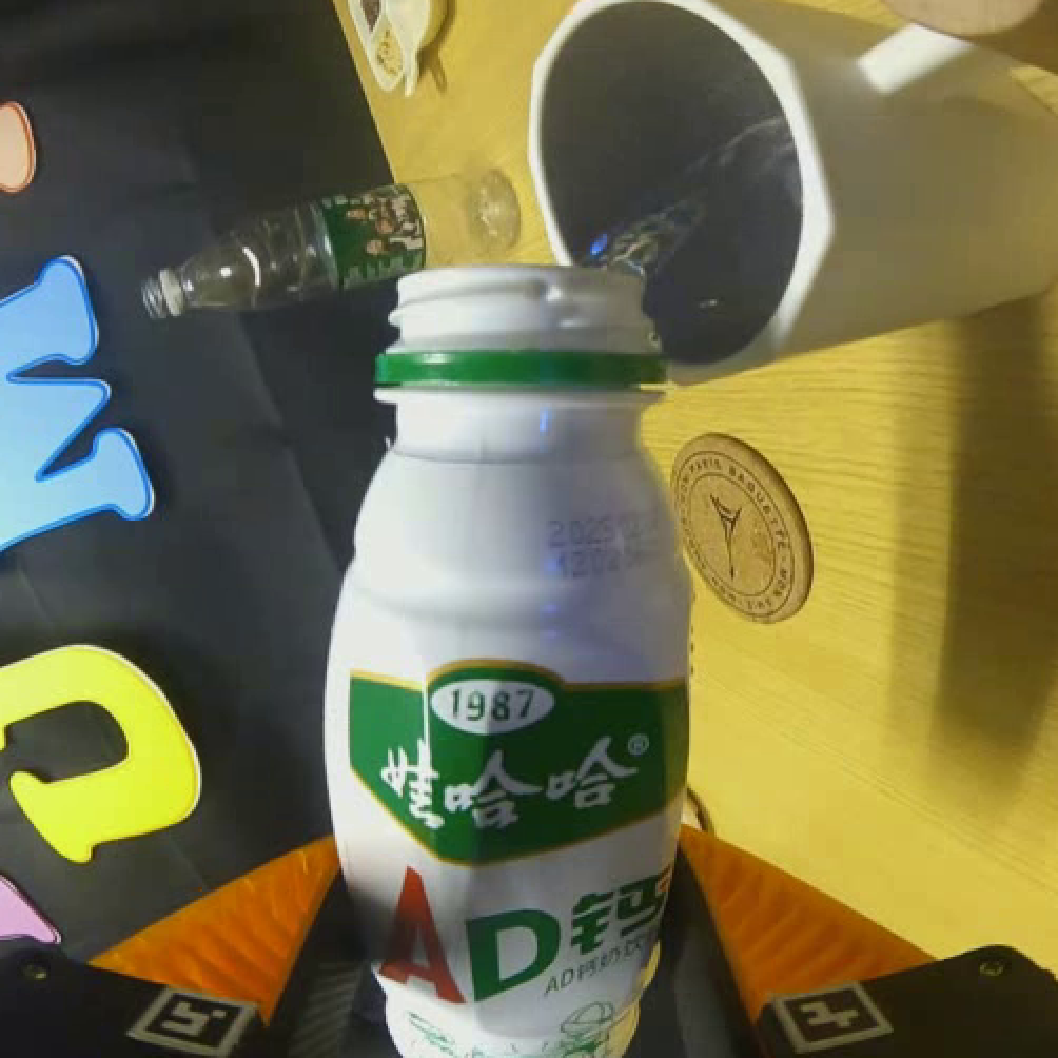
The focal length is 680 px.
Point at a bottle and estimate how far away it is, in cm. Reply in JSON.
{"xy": [511, 645], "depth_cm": 8.0}
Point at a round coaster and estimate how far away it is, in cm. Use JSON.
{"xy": [734, 502], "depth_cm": 28.9}
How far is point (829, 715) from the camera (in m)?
0.280
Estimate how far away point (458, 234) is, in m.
0.363
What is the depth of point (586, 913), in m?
0.091
